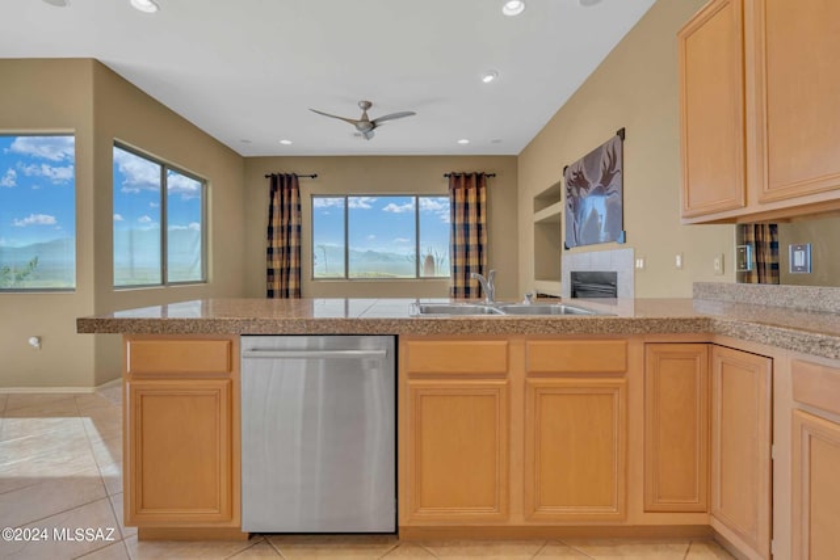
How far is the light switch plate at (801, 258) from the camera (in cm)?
172.8
